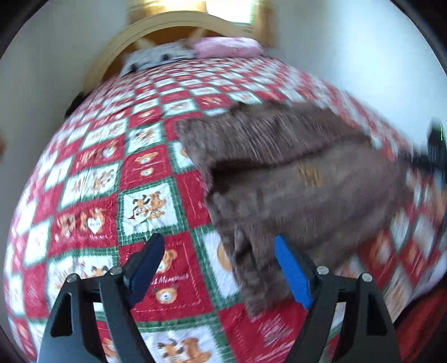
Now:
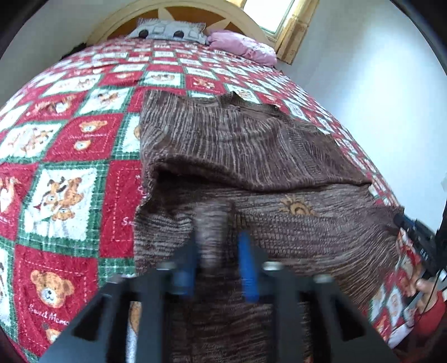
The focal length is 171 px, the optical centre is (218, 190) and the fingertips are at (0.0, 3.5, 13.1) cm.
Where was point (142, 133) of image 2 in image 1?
[190, 153]
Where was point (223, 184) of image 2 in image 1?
[250, 168]
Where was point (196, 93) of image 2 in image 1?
[210, 111]
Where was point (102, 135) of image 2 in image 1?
[159, 162]
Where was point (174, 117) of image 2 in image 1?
[205, 136]
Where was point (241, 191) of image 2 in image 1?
[263, 169]
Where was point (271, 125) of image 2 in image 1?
[273, 119]
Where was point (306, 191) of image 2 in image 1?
[311, 158]
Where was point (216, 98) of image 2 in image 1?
[227, 110]
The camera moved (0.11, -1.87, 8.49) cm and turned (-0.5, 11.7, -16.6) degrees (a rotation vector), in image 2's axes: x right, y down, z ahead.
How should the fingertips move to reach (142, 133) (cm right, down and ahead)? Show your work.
Same point in image 1: (190, 153)
Lens distortion: too large to triangulate
Depth ≈ 15.1 cm
Right of the camera ≈ -7.5 cm
Down from the camera ≈ -5.6 cm
From the fingertips = (right, down, depth) - fingertips = (-7.5, -5.6, 15.1) - (0.0, 3.5, 13.1) = (-7.5, -9.1, 2.0) cm
Would closing now pinch that exact spot? no
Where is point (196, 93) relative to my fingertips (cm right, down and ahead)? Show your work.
Same point in image 1: (210, 111)
Lens distortion: too large to triangulate
Depth ≈ 26.0 cm
Right of the camera ≈ -3.8 cm
Down from the camera ≈ -16.6 cm
From the fingertips = (right, down, depth) - fingertips = (-3.8, -16.6, 26.0) - (0.0, 3.5, 13.1) = (-3.8, -20.1, 12.9) cm
Would closing now pinch that exact spot? no
